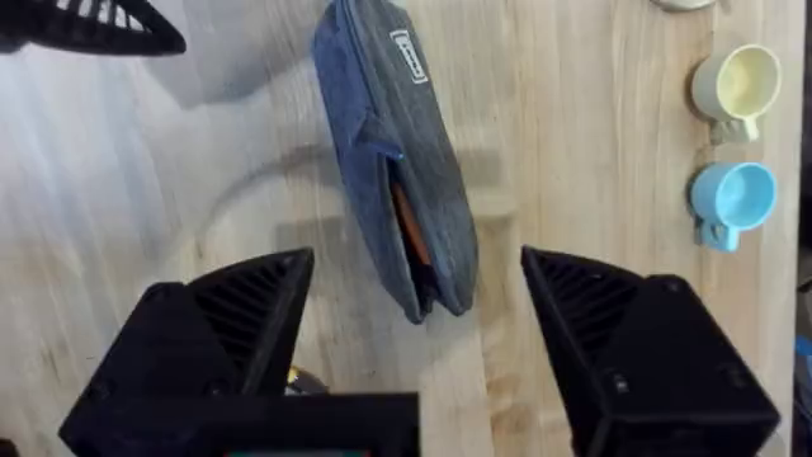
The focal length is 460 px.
Seen from the camera, which is farther off, the orange pen or the blue cup near column 730, row 196?
blue cup

Would the cream cup near column 736, row 81 go between two walls 90 mm apart?
Yes

what depth is the cream cup near column 736, row 81 at
(Unit: millimeters) Leave out the unit.
381

